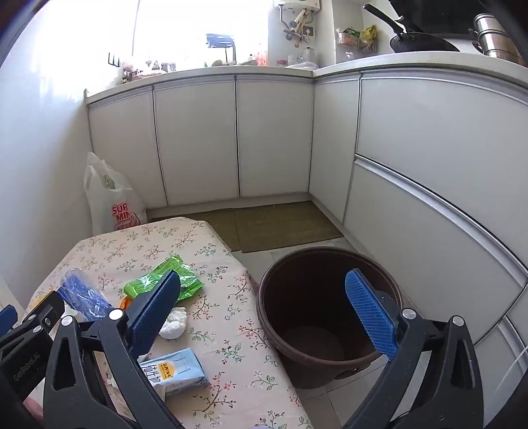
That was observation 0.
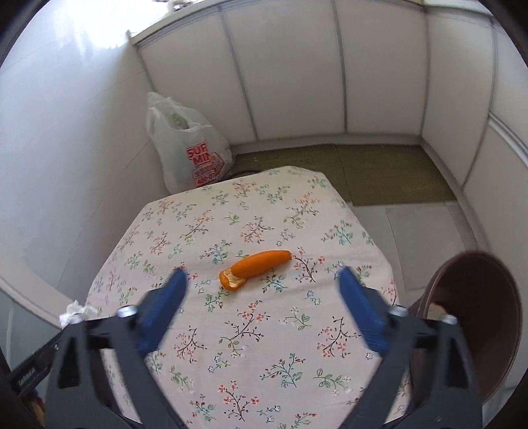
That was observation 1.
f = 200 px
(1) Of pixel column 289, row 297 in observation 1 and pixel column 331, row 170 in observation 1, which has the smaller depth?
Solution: Pixel column 289, row 297 in observation 1.
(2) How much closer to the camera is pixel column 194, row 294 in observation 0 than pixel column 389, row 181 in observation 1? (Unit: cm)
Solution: 34.1 cm.
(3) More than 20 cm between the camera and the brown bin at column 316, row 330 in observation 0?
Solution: Yes.
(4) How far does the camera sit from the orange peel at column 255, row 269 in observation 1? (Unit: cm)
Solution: 28.0 cm.
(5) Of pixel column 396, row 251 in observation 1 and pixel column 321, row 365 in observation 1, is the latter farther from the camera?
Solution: No.
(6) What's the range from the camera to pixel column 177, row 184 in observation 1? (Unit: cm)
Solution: 78.7 cm.
